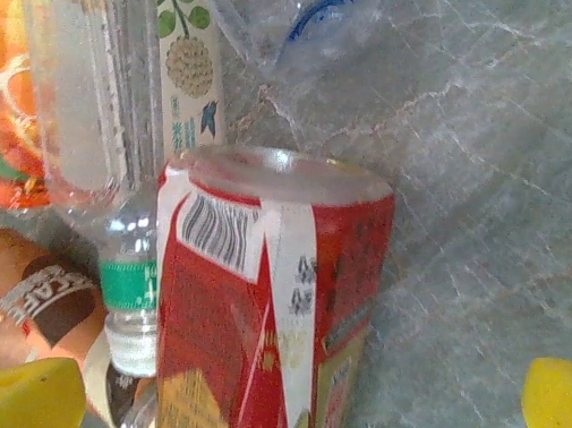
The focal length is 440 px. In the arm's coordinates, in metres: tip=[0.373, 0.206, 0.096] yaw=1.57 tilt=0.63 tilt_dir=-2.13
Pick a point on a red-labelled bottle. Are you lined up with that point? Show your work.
Red-labelled bottle: at (264, 330)
Where the gripper would land if lowered vertically: (416, 283)
Offset right in the image: about -0.019 m
Offset up in the image: about 0.002 m
Image right, in the arm's axes = (cos(yaw), sin(yaw)) = (cos(1.57), sin(1.57)) = (0.001, 1.000)
Image up, in the arm's axes = (-sin(yaw), cos(yaw)) = (-1.000, 0.001)
Move = offset right * image right + offset up * image up = -0.019 * (0.001, 1.000) + 0.002 * (-1.000, 0.001) = (-0.002, -0.019) m
New position = tip + move = (0.373, 0.206) + (-0.002, -0.019) = (0.371, 0.187) m
Length of the move = sqrt((-0.002)^2 + (-0.019)^2) = 0.019 m
Lined up (within 0.02 m)? 0.019 < 0.02, so yes
